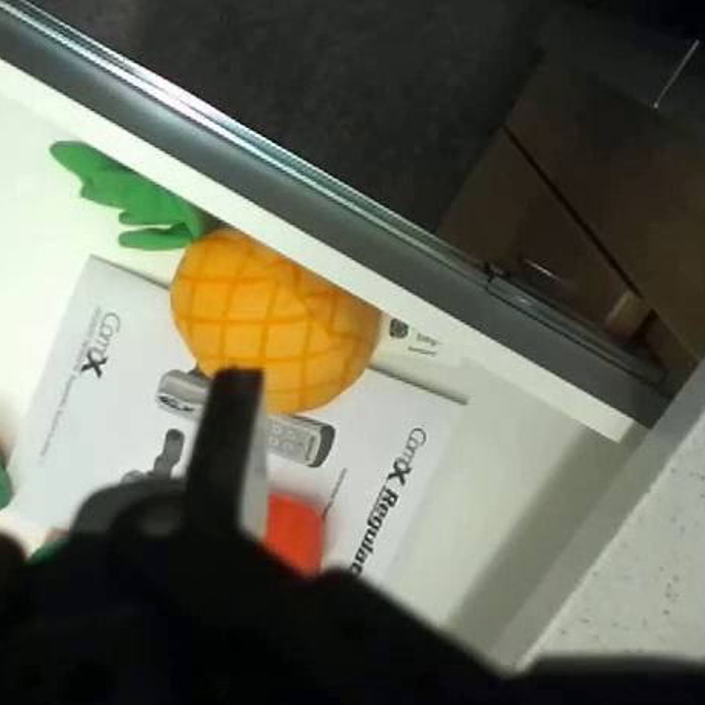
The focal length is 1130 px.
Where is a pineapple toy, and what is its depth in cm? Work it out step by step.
Location: (268, 317)
Edges: (176, 276), (357, 379)
Apparent size = sqrt((357 - 176)^2 + (379 - 276)^2) = 208 px
Physical size ≈ 9.6 cm
Depth = focal length * physical size / apparent size = 1130 * 9.6 / 208 = 52.2 cm
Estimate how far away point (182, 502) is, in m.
0.12
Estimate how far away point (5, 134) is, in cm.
56.3
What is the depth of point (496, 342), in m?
0.50
